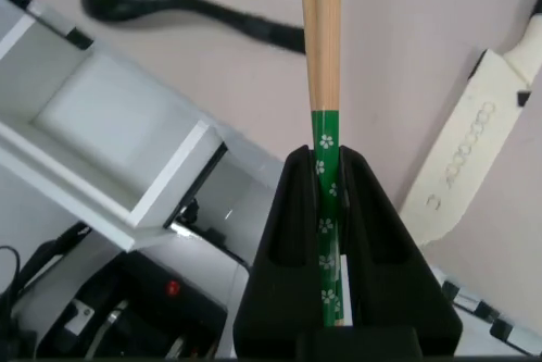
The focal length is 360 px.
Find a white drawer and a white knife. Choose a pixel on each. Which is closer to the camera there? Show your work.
White drawer: pixel (102, 138), depth ≈ 63.6 cm
White knife: pixel (465, 150), depth ≈ 23.0 cm
Depths: 23.0 < 63.6
Closer: white knife
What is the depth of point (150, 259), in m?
0.75
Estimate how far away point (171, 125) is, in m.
0.62
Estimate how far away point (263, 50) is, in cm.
23.7
